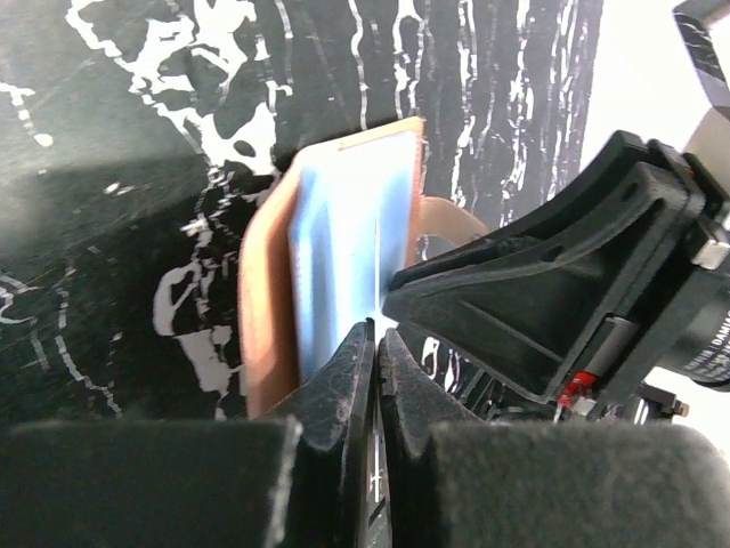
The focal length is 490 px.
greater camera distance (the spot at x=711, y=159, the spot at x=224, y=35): spot at x=711, y=159
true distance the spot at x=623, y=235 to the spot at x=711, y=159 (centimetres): 4
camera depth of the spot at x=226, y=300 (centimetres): 16
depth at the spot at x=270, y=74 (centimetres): 15
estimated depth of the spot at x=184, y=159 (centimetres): 13
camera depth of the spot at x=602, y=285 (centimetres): 17
